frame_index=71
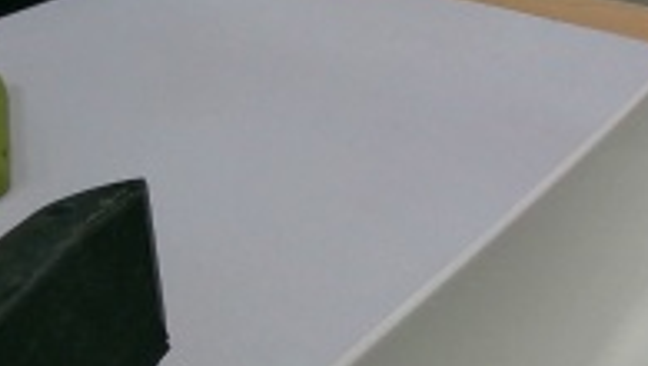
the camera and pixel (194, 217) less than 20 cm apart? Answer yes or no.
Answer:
No.
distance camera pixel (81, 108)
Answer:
47.8 cm.
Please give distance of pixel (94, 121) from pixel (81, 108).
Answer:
2.4 cm.
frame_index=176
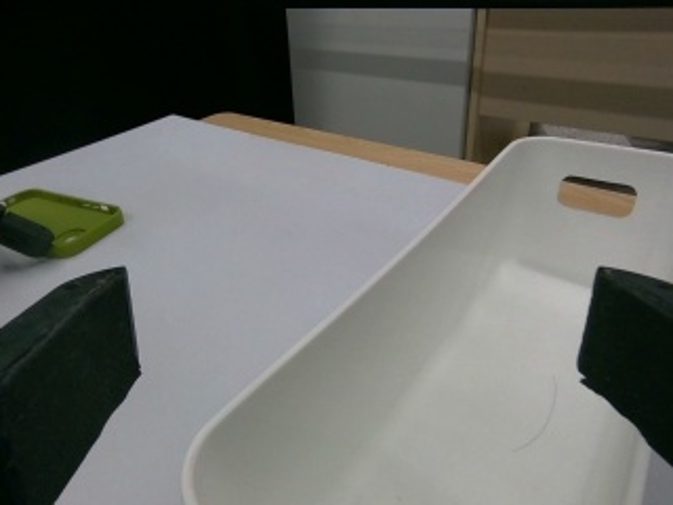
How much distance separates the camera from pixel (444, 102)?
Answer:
153.2 cm.
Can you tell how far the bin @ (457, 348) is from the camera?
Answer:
27.0 cm.
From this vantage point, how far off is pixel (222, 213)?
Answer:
43.0 cm.
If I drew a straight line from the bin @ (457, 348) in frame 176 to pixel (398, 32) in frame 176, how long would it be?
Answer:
145.8 cm.
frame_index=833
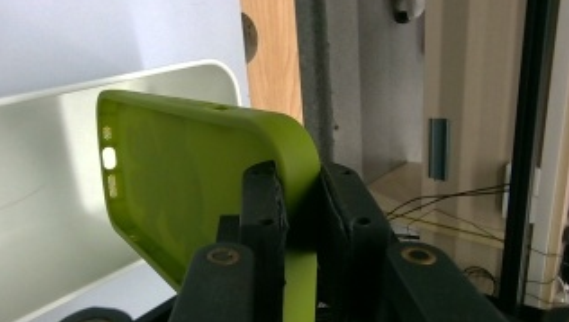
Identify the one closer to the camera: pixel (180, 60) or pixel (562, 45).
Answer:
Pixel (180, 60).
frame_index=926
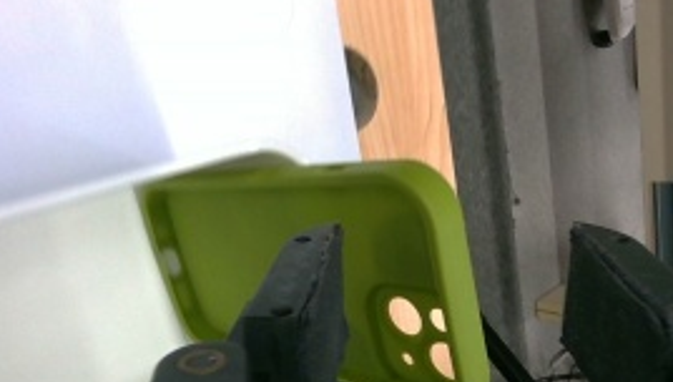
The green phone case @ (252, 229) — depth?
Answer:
20.0 cm.
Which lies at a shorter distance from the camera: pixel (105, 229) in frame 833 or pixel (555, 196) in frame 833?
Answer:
Pixel (105, 229) in frame 833.
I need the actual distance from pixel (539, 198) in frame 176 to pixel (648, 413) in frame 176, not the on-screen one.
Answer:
24.3 cm.
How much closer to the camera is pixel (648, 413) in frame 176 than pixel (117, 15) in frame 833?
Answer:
18.9 cm.
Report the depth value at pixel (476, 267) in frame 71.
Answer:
16.3 cm.
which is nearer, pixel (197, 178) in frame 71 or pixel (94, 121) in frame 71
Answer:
Pixel (197, 178) in frame 71.
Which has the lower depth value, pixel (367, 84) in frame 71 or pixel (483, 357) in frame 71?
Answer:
Pixel (483, 357) in frame 71.
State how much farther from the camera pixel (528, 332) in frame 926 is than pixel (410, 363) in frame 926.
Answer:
133.4 cm.
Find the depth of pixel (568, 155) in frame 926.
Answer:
159.7 cm.
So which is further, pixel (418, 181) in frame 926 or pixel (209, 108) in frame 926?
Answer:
Pixel (209, 108) in frame 926.
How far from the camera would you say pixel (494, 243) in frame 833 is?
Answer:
130.0 cm.
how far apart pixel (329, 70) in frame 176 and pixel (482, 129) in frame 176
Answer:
60.3 cm.
